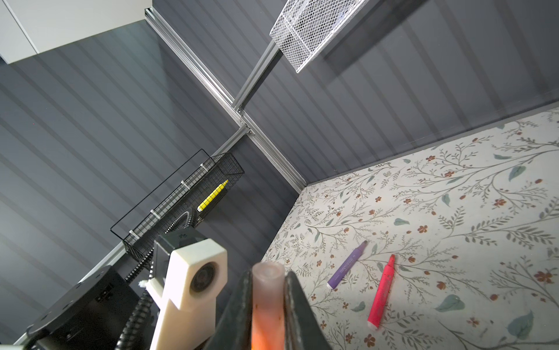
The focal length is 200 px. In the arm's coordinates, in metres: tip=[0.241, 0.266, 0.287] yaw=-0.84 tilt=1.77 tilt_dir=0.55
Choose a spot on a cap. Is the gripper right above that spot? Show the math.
Cap: pixel (268, 291)
Where the gripper would land: below the image
Offset right in the image ≈ 0.006 m
Offset up in the image ≈ -0.015 m, ignoring height (the point only appears above the landing spot because of the viewpoint)
Image right, in the arm's axes = (cos(yaw), sin(yaw)) = (cos(-0.84), sin(-0.84)) = (0.667, -0.745)
Image up, in the arm's axes = (-sin(yaw), cos(yaw)) = (0.745, 0.667)
Move = offset right × image right + offset up × image up = 0.006 × (0.667, -0.745) + (-0.015) × (0.745, 0.667) = (-0.007, -0.014) m
Goal = tip + move = (0.241, 0.266) + (-0.007, -0.014) = (0.234, 0.252) m
Length of the move = √((-0.007)² + (-0.014)²) = 0.016 m
Lined up (within 0.02 m)? 0.016 < 0.02, so yes
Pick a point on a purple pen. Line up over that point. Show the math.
Purple pen: pixel (348, 264)
Where the gripper would land: below the image
Offset right in the image ≈ -0.003 m
Offset up in the image ≈ 0.282 m
Image right, in the arm's axes = (cos(yaw), sin(yaw)) = (cos(-0.84), sin(-0.84)) = (0.667, -0.745)
Image up, in the arm's axes = (-sin(yaw), cos(yaw)) = (0.745, 0.667)
Move = offset right × image right + offset up × image up = -0.003 × (0.667, -0.745) + 0.282 × (0.745, 0.667) = (0.208, 0.190) m
Goal = tip + move = (0.241, 0.266) + (0.208, 0.190) = (0.449, 0.456) m
Length of the move = √(0.208² + 0.190²) = 0.282 m
Lined up before the move (within 0.02 m)? 0.282 ≥ 0.02, so no
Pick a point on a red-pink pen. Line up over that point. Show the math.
Red-pink pen: pixel (382, 291)
Where the gripper would land: below the image
Offset right in the image ≈ 0.023 m
Offset up in the image ≈ 0.193 m
Image right, in the arm's axes = (cos(yaw), sin(yaw)) = (cos(-0.84), sin(-0.84)) = (0.667, -0.745)
Image up, in the arm's axes = (-sin(yaw), cos(yaw)) = (0.745, 0.667)
Move = offset right × image right + offset up × image up = 0.023 × (0.667, -0.745) + 0.193 × (0.745, 0.667) = (0.159, 0.112) m
Goal = tip + move = (0.241, 0.266) + (0.159, 0.112) = (0.400, 0.378) m
Length of the move = √(0.159² + 0.112²) = 0.194 m
Lined up before the move (within 0.02 m)? 0.194 ≥ 0.02, so no
